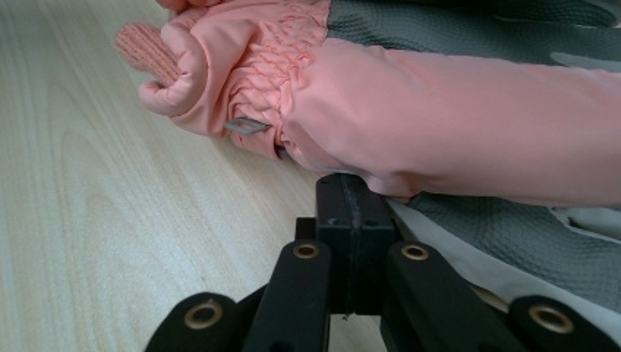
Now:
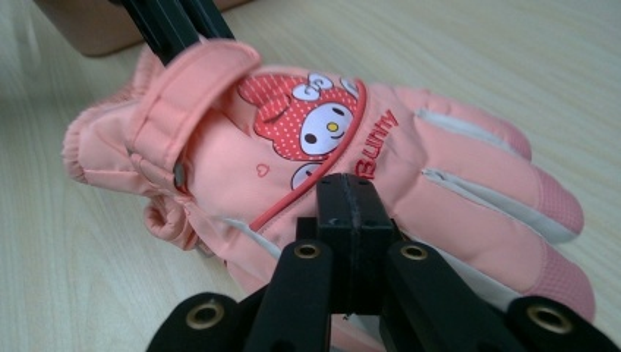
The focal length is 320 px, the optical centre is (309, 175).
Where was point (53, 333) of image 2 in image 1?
[43, 257]
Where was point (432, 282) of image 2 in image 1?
on the gripper
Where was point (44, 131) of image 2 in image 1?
[21, 27]
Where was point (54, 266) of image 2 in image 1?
[41, 178]
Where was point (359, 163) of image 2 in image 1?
out of view
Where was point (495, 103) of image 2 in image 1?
out of view
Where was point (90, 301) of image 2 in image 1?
[87, 218]
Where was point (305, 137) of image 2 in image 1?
out of view
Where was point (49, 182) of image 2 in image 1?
[29, 83]
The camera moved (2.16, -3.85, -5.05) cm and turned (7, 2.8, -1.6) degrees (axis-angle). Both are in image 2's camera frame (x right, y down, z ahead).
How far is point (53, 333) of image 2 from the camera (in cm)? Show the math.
In image 1: (43, 257)
Lens distortion: small
Without the rotation = (43, 257) rotated by (-7, -2.8, 1.6) degrees = (1, 297)
Disparity in x = 1 - 53 = -52 px
Pixels from centre = 1 - 309 = -308 px
Depth = (focal length * move right - pixels from centre * move ahead) / disparity = (320 * 2.16 - (-308) * (-5.05)) / (-52) = (691.2 - 1555.4) / (-52) = -864.2 / (-52) = 16.6 cm
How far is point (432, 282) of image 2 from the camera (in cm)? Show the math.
In image 1: it moves with the camera, so can't triangulate
Estimated depth ≈ 6.0 cm
